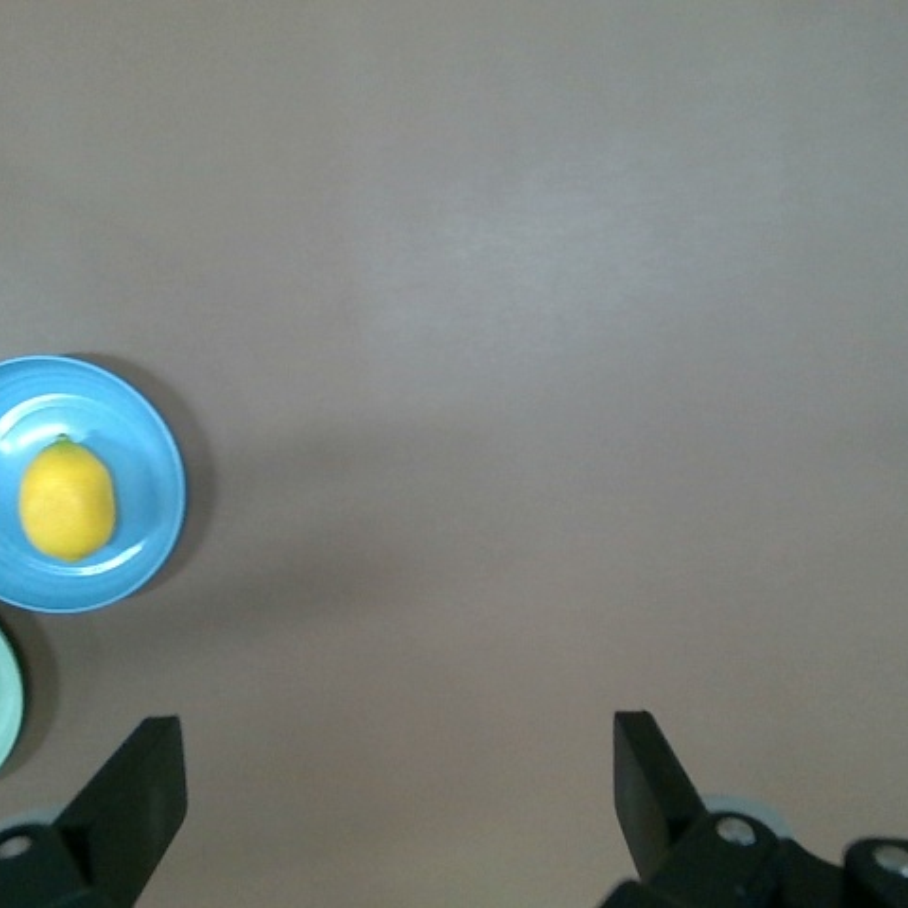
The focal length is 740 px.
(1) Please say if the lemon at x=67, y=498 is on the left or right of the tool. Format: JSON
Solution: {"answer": "left"}
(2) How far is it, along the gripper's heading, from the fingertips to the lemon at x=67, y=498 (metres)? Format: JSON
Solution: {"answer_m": 0.351}
